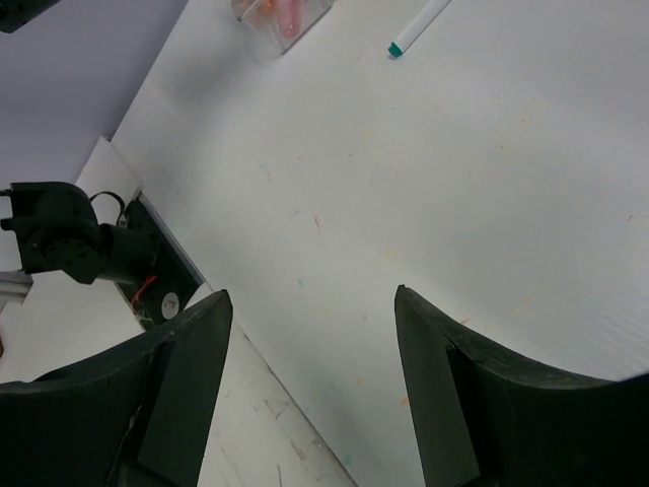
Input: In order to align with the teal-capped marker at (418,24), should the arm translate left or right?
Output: Right
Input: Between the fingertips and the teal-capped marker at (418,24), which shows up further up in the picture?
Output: The teal-capped marker at (418,24)
